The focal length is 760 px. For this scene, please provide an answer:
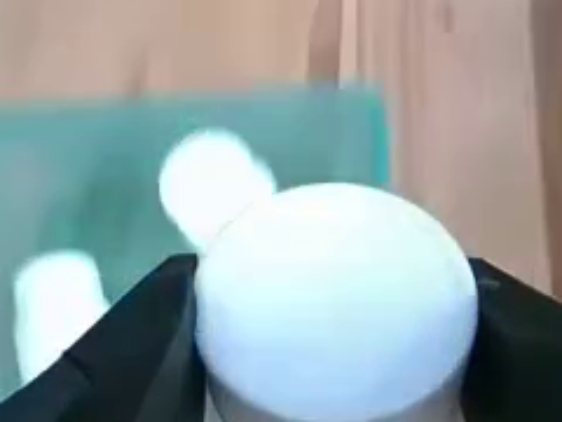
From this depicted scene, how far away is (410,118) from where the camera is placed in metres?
0.341

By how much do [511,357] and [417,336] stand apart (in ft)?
0.037

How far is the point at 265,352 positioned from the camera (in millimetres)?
90

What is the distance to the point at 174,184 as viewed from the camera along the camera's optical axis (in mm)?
272

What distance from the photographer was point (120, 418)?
6.4 cm

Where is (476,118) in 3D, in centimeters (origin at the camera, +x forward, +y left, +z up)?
(33.3, -8.6, 4.1)

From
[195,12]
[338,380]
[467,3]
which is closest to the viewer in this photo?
[338,380]

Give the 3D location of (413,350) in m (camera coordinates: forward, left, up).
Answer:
(0.089, -0.015, -0.016)

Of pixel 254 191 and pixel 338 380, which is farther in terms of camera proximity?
pixel 254 191

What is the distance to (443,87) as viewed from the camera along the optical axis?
343 mm

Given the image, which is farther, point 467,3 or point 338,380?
point 467,3

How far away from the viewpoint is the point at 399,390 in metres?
0.087

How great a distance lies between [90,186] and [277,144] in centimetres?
11.6

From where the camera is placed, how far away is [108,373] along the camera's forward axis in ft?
0.235

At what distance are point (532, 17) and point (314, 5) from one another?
0.345ft

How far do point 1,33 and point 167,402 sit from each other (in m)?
0.403

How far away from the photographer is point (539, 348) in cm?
7.8

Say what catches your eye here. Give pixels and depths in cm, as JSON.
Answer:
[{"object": "pill bottle", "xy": [338, 317], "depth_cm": 9.2}]
